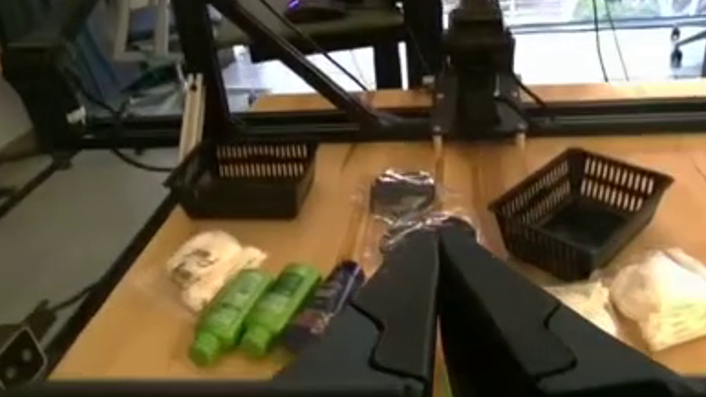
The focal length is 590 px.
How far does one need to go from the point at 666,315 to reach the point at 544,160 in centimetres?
29.1

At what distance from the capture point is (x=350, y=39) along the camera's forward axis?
1082 millimetres

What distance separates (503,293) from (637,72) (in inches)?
124.49

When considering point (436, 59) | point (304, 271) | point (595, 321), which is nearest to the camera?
point (595, 321)

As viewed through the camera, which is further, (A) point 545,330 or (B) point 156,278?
(B) point 156,278

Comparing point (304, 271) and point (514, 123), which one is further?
point (514, 123)

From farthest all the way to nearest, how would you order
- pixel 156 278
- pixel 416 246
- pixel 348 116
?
pixel 348 116 → pixel 156 278 → pixel 416 246

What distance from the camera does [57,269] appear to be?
6.727ft

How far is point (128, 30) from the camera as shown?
2.529 m

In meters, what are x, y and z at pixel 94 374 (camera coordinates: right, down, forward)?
(-0.209, 0.141, 0.506)

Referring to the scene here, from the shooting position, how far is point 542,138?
0.755 meters

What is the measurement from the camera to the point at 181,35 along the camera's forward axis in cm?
76.1

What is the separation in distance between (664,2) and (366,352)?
12.104ft

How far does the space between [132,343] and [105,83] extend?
2.677 metres

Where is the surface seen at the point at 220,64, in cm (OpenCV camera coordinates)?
(-17.5, -17.9, 78.9)

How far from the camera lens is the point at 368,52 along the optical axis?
111.6cm

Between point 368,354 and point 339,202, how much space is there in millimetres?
619

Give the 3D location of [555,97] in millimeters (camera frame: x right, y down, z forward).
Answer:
(299, -149, 852)

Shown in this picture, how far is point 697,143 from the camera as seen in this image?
70.1cm

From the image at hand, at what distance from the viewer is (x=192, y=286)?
1.820ft

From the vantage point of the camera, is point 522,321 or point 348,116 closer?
point 522,321

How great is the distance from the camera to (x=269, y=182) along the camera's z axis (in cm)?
73.2

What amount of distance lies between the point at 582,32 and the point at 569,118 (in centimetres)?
291.1
